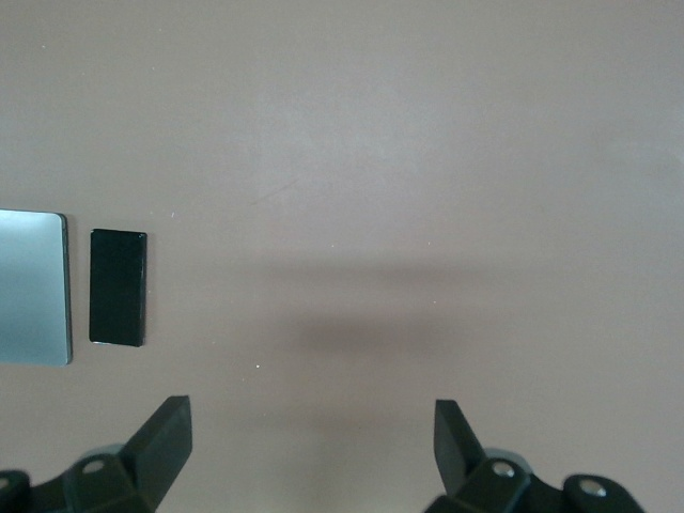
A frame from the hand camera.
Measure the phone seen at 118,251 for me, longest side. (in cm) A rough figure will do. 15 centimetres
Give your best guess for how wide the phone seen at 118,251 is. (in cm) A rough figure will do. 8 centimetres
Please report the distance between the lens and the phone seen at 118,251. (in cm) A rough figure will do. 54 centimetres
